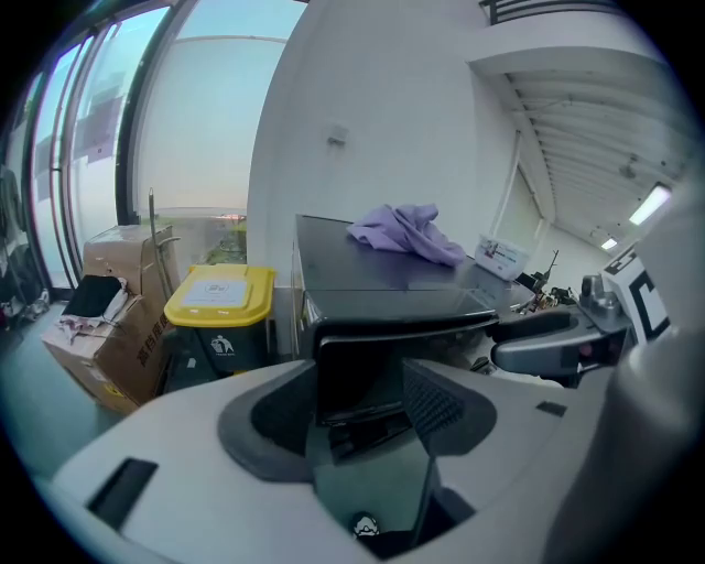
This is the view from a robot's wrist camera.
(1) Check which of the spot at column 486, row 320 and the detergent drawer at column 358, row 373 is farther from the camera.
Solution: The spot at column 486, row 320.
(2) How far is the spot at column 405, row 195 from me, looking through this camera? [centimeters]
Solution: 95.7 cm.
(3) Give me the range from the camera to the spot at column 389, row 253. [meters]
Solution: 0.276 m.
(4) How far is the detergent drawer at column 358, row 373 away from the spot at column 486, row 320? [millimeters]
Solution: 130 mm.
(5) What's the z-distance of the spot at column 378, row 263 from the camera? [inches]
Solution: 6.7 in.
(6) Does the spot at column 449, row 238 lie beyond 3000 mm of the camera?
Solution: No.
